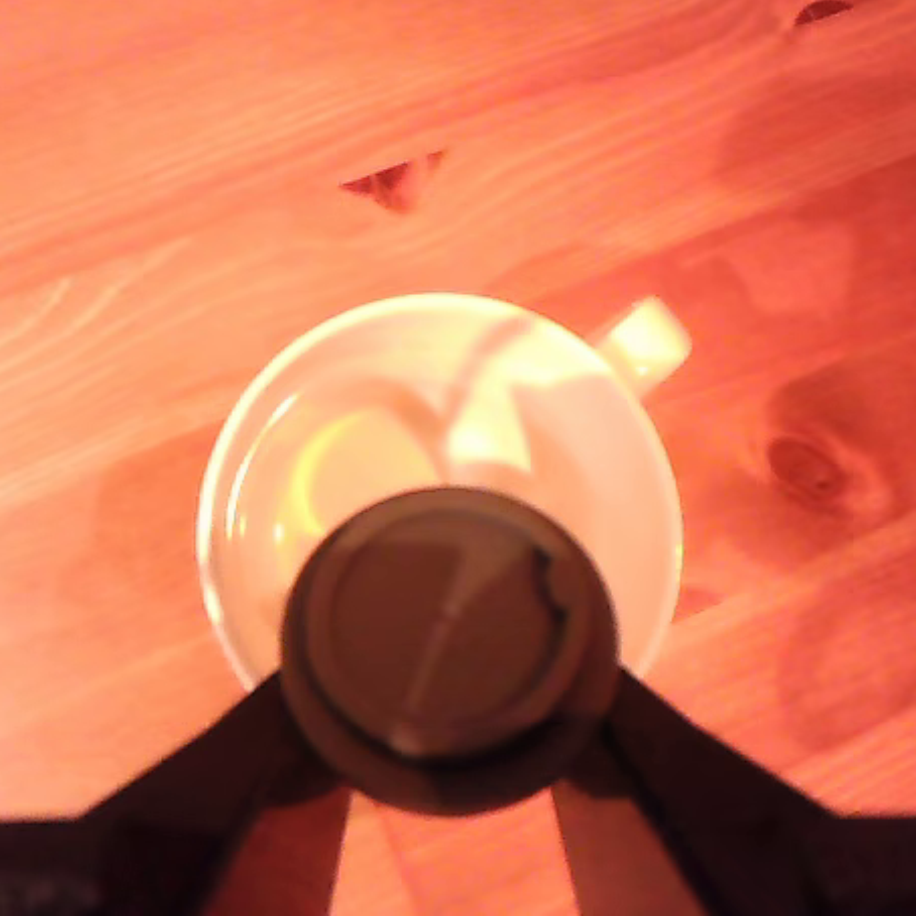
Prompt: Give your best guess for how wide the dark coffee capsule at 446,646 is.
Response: about 1.3 inches

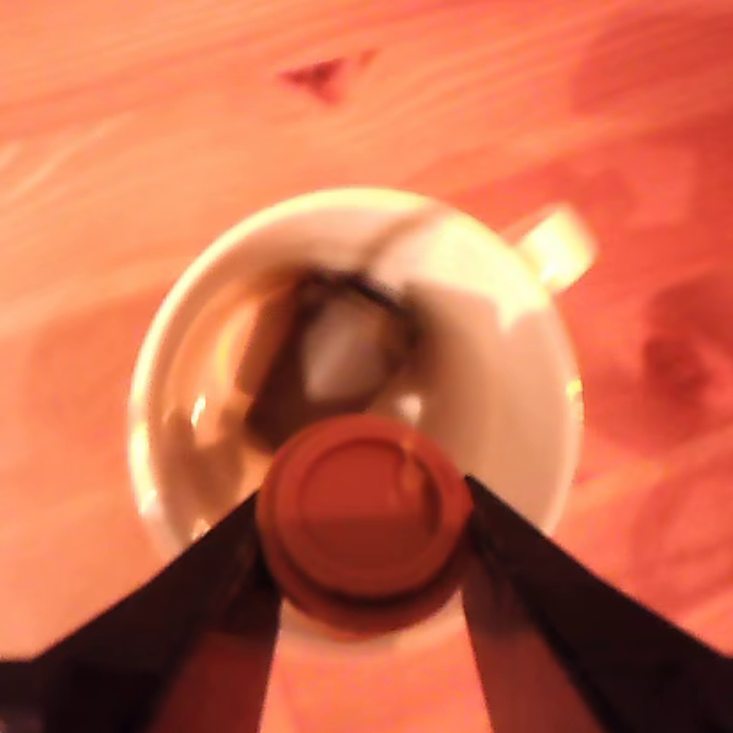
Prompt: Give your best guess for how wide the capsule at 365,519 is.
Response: about 1.1 inches

